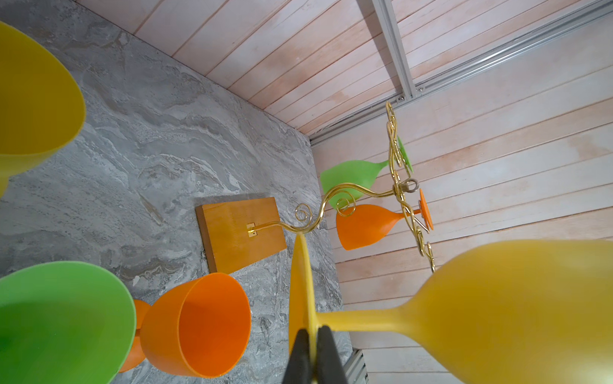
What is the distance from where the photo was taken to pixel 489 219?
71.6 cm

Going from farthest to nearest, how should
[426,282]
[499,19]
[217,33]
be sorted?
[499,19] → [217,33] → [426,282]

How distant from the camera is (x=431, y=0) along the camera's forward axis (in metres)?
0.540

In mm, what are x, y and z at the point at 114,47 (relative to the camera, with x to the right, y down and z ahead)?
(-295, -208, 400)

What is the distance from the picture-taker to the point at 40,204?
11.00 inches

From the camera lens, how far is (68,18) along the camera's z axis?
0.356 m

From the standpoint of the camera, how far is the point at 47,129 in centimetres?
19.9

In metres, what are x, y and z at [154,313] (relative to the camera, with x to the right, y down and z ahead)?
(-0.138, 0.103, 0.230)

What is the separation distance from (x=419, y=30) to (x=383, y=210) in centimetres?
43.6

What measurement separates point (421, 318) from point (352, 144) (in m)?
0.858

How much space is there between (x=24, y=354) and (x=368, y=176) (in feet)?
1.527

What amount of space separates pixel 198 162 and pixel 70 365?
0.339 m

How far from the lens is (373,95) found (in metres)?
0.827

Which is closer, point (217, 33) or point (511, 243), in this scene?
point (511, 243)

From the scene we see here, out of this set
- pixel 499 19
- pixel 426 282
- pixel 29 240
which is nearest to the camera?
pixel 426 282

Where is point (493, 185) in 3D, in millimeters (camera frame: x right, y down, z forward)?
(545, -17, 718)

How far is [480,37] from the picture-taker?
2.189 ft

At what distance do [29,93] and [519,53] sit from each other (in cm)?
100.0

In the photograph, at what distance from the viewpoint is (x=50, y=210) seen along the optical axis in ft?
0.935

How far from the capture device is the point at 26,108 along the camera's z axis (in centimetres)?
20.2

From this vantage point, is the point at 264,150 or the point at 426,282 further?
the point at 264,150

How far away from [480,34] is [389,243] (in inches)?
23.92

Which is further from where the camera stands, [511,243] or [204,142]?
[204,142]
